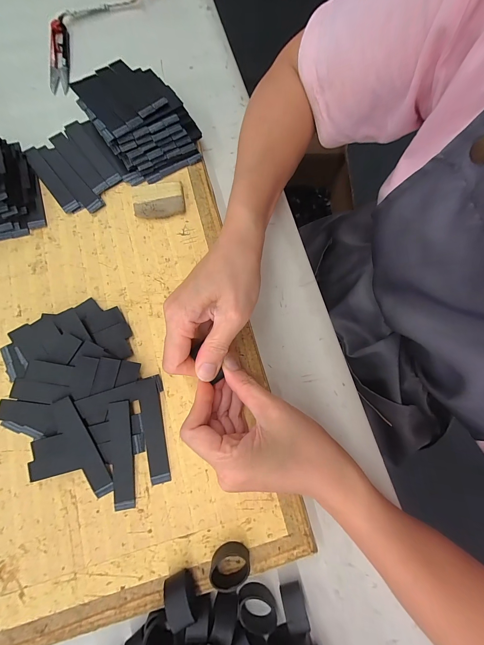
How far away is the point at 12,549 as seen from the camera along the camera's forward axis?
0.754 feet

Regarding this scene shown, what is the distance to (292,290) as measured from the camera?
0.297 metres

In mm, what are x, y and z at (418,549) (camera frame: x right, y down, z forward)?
(131, 169, 201)

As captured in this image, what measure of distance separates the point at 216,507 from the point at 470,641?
195 millimetres

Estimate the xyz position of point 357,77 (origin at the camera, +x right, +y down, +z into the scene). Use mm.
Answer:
(95, -202, 223)

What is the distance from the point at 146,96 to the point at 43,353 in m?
0.291

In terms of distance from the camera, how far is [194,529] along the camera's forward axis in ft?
0.769

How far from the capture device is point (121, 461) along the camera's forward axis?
0.802 ft

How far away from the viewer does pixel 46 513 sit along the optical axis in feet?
0.775

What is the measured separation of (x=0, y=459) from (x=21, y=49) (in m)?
0.507

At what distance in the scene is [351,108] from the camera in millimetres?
240

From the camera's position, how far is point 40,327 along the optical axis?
0.798 ft

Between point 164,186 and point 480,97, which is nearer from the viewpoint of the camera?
point 480,97

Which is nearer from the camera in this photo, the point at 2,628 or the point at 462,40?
the point at 462,40

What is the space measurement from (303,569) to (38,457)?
0.826 ft

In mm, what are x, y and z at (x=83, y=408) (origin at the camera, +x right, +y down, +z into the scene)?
(-139, 75, 238)

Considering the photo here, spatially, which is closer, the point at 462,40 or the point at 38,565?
the point at 462,40

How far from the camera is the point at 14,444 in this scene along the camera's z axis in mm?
247

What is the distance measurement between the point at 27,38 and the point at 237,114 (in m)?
0.309

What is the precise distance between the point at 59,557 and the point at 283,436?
221 mm

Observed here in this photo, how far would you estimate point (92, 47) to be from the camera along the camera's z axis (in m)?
0.354
